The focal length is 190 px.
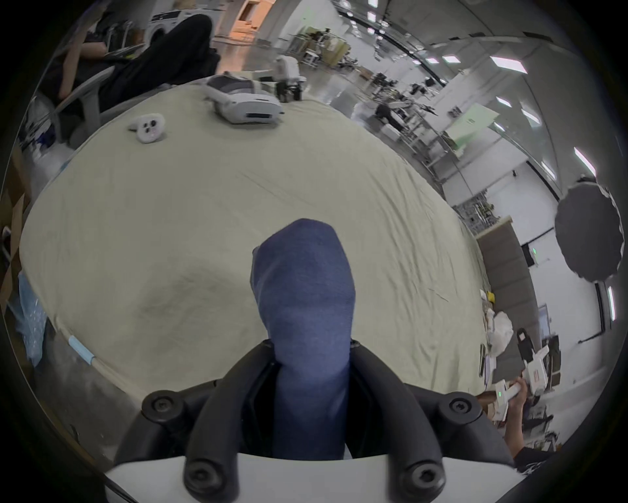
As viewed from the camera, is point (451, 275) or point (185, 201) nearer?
point (185, 201)

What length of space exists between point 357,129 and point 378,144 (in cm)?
12.7

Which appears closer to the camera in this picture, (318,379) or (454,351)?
(318,379)

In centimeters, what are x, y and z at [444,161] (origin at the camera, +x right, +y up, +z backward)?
(286.7, 200.0, -313.7)

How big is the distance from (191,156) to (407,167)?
0.984 metres

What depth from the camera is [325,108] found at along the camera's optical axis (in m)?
0.715

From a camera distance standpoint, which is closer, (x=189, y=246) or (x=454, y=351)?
(x=189, y=246)

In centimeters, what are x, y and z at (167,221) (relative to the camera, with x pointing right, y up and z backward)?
(-22.4, 4.6, -22.3)

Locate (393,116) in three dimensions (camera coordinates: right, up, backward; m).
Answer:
(1.576, 2.696, -2.817)

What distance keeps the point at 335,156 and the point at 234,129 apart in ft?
1.004

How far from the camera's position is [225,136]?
0.347 metres

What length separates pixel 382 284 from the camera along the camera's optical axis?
385 mm

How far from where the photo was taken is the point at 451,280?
59.4 cm

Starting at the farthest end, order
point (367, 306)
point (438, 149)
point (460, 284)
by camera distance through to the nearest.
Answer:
1. point (438, 149)
2. point (460, 284)
3. point (367, 306)

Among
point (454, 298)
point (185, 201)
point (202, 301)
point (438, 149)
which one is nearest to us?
point (202, 301)

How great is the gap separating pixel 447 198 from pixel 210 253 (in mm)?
3619

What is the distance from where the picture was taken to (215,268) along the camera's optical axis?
23.7 centimetres

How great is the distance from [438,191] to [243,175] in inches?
140.80

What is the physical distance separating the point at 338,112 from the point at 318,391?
1038mm

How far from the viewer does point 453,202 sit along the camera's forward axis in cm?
247.0

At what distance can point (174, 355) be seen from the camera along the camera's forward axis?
16.4 cm

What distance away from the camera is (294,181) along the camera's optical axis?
38.4 centimetres

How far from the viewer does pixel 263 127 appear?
1.380 feet
